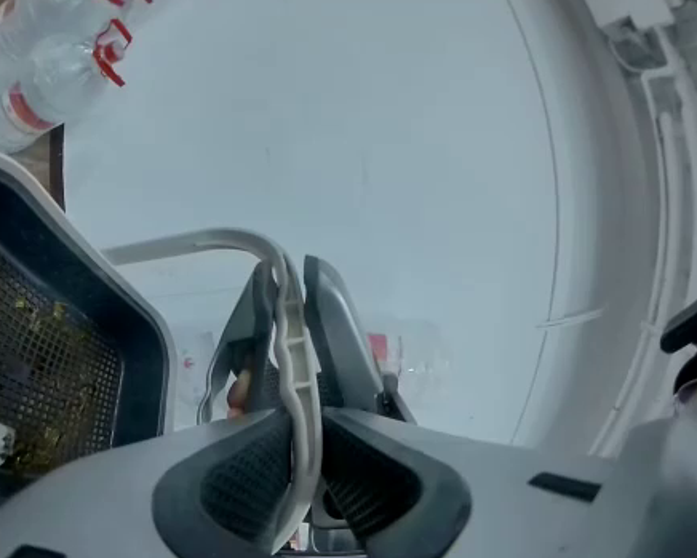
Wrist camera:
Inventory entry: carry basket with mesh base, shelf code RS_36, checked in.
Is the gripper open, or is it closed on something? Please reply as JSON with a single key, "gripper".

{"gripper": "closed on something"}

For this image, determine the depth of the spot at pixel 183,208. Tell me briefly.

Depth: 34.2 centimeters.

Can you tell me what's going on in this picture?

A gripper is holding the pale curved handle of a dark, mesh-bottomed basket above a white surface, with clear plastic bottles with red caps in the upper left corner.

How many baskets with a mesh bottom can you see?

Just one

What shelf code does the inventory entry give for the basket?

RS_36

